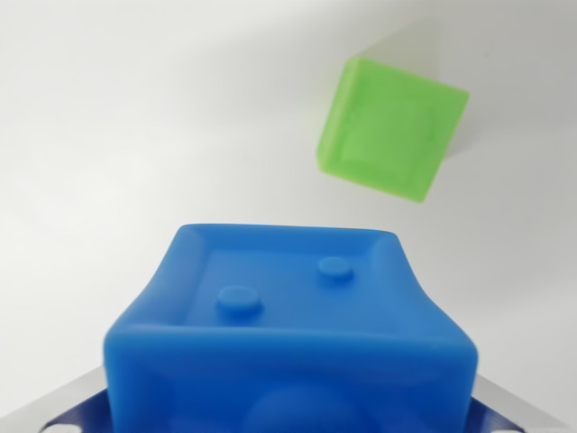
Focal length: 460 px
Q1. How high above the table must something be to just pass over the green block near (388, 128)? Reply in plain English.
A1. Measured up from the table, the highest point of the green block near (388, 128) is at 0.054 meters.

